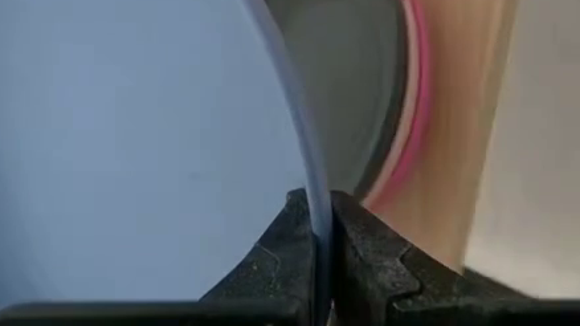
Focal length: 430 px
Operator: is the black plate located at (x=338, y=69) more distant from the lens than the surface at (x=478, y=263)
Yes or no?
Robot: No.
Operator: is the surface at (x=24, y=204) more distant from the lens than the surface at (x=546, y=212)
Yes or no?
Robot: No.
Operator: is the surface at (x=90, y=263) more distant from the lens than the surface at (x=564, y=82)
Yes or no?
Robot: No.
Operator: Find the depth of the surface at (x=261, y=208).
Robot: 12.2 centimeters.
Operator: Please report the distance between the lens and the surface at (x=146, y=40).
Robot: 12.9 centimeters.
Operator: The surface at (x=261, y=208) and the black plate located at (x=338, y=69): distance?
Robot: 13.6 centimeters.
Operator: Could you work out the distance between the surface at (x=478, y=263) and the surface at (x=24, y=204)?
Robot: 31.9 centimeters.
